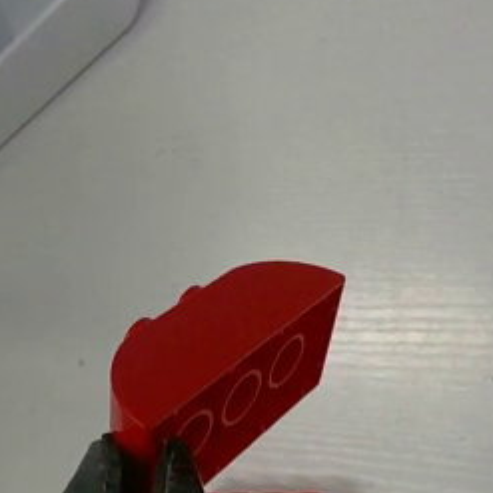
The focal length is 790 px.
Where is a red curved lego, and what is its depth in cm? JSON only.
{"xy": [240, 376], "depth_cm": 15.1}
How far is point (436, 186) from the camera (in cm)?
29.7
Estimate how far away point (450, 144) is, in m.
0.295
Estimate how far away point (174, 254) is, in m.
0.362
